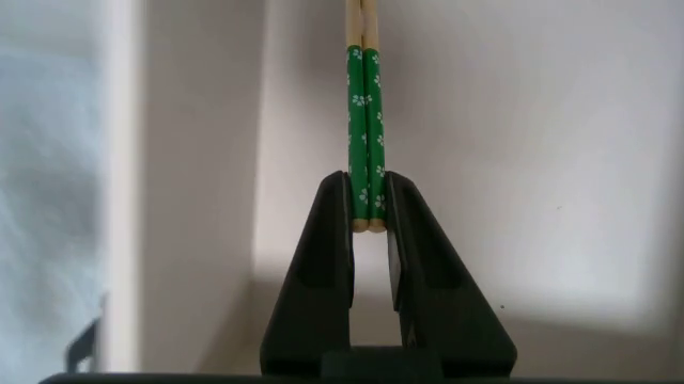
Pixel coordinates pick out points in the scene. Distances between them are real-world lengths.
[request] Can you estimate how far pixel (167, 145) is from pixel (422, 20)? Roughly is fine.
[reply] ~17 cm
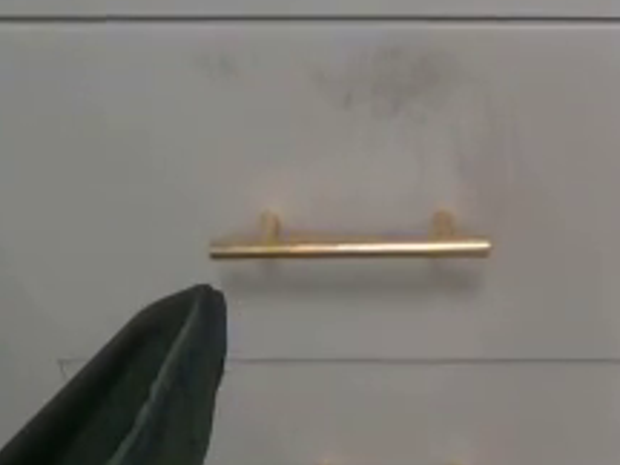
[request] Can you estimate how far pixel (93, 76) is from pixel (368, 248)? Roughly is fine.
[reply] ~16 cm
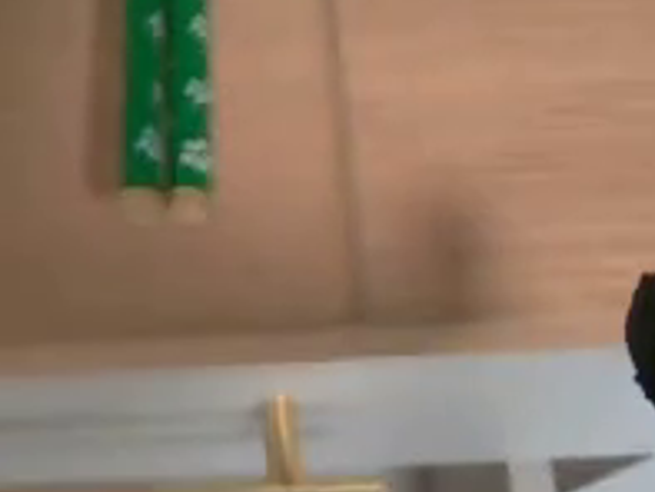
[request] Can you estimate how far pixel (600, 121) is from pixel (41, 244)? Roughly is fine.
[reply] ~10 cm
